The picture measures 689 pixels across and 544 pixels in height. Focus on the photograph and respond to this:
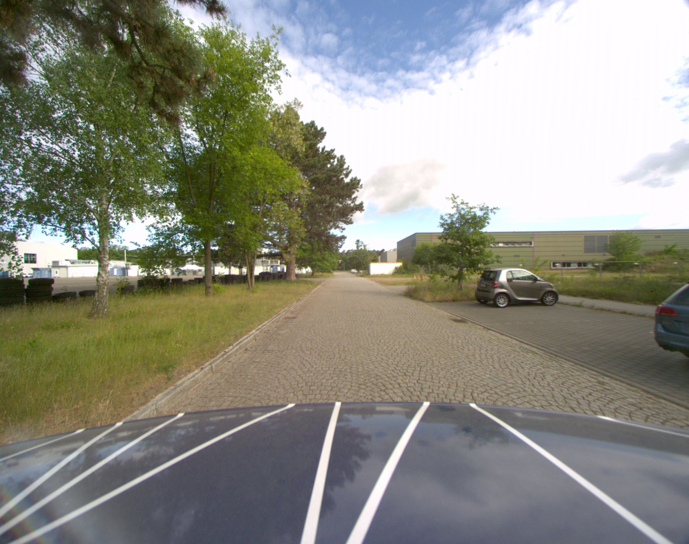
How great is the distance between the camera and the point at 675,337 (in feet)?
13.4

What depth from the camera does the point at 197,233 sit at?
10.6m

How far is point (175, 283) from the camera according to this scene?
16.0 metres

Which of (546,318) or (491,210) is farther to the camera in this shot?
(491,210)

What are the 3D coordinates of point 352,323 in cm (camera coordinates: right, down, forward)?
(23, 161, 821)

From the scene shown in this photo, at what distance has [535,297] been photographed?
10.4 metres

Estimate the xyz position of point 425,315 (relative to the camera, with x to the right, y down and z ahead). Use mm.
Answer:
(2997, 1627, 9837)

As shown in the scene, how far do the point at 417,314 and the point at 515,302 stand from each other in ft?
13.0

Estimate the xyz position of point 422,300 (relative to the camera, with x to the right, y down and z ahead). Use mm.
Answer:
(3972, 1449, 13504)

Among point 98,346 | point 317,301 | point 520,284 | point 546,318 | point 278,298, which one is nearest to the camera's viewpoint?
point 98,346

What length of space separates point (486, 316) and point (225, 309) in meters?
9.24

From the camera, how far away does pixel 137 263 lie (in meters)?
12.7

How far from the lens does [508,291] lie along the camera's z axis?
10.4m

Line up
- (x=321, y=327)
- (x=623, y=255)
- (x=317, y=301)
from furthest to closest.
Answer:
1. (x=623, y=255)
2. (x=317, y=301)
3. (x=321, y=327)

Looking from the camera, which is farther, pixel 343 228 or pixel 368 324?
pixel 343 228

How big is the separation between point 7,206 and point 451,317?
12926 mm

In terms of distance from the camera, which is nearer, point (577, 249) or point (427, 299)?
point (427, 299)

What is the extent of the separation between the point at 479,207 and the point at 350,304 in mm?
8313

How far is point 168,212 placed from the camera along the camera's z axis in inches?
433

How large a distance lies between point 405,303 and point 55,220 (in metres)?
12.8

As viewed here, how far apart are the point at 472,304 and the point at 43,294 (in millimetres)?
17078

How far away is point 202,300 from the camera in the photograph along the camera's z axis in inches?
418

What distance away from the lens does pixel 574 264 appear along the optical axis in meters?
66.3
